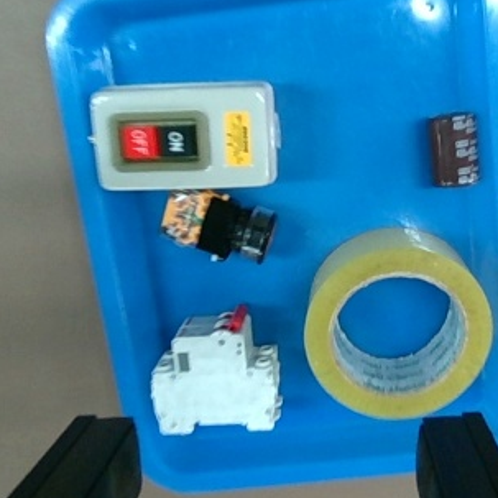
| the white breaker at x=216, y=375 width, estimated (centimeters) | 8.2 |
| the grey switch box at x=183, y=137 → the white breaker at x=216, y=375 length (centimeters) | 15.4 |
